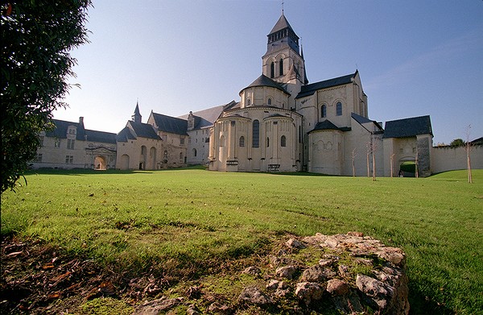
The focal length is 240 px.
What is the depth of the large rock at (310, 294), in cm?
298.4
